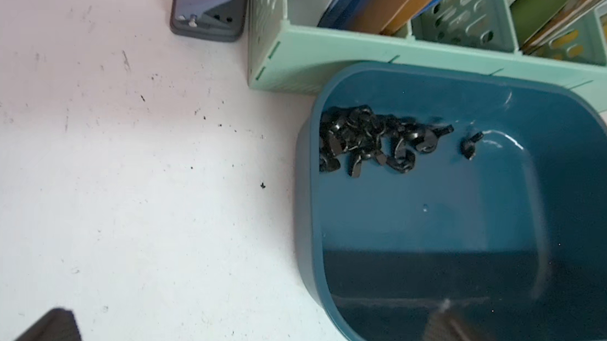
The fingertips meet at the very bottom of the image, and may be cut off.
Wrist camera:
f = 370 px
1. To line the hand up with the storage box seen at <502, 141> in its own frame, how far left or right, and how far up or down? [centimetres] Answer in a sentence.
To line the gripper up with the storage box seen at <502, 141> in its own frame, it should move 22.3 centimetres right and 7.3 centimetres down.
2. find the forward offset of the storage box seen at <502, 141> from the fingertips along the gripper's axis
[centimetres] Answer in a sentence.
The along-axis distance from the fingertips to the storage box seen at <502, 141> works out to 22.1 centimetres.
